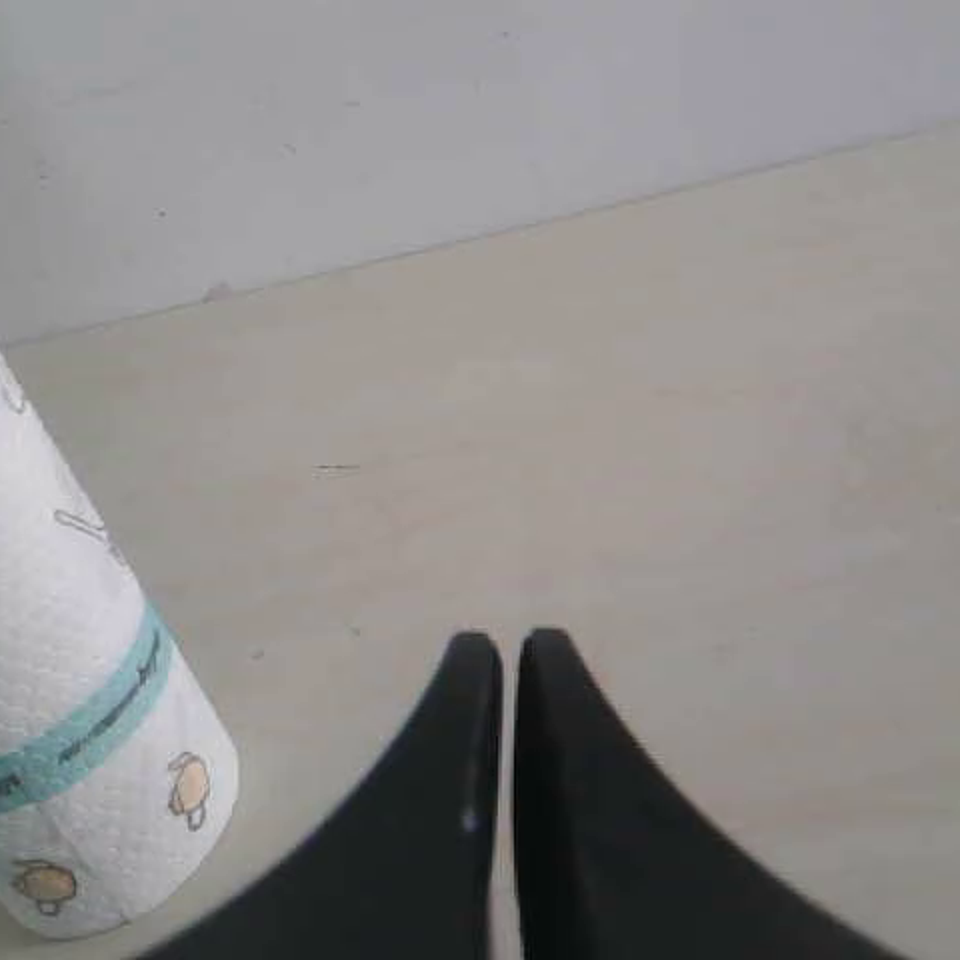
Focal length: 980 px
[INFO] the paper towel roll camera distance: 0.270 m
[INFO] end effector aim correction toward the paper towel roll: left: 0.124 m, down: 0.097 m
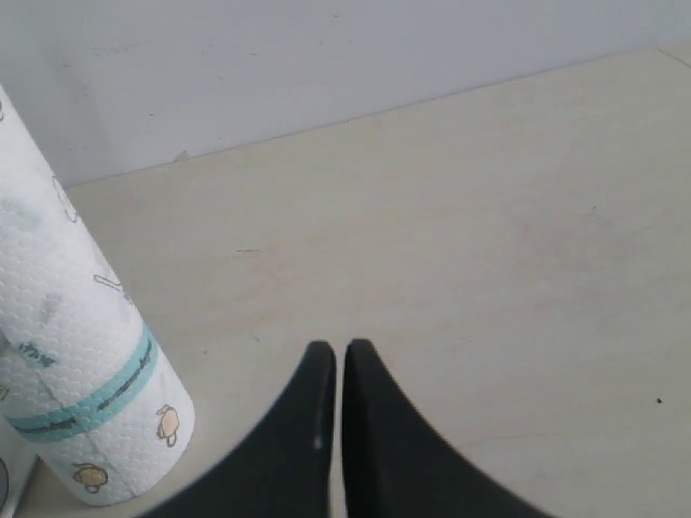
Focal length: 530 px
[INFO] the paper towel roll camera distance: 0.270 m
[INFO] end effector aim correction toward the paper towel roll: left: 0.124 m, down: 0.096 m
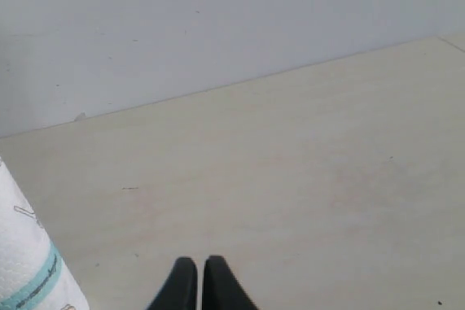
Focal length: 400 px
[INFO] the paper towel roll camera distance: 0.270 m
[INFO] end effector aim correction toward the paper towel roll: left: 0.124 m, down: 0.095 m
